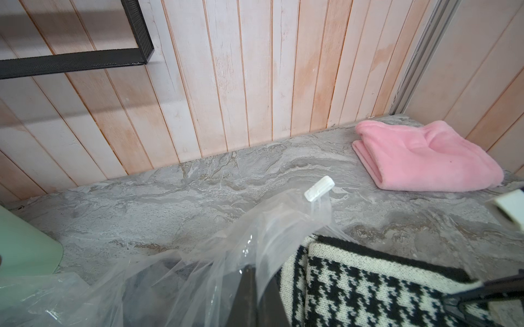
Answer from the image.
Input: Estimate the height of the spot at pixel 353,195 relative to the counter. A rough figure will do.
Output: Its height is 0 mm.
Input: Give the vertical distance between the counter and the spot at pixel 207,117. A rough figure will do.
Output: It's 88 mm up.
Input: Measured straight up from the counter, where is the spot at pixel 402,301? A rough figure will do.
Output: It's 89 mm up.
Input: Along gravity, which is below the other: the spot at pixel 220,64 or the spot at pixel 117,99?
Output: It's the spot at pixel 117,99.
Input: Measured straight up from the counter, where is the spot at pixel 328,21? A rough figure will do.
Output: Its height is 253 mm.
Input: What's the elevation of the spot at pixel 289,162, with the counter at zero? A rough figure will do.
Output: Its height is 0 mm.
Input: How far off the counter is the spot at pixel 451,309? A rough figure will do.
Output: It's 93 mm up.
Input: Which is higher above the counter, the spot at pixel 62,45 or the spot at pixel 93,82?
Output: It's the spot at pixel 62,45.
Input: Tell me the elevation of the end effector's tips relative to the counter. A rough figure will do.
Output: The tips are 214 mm up.
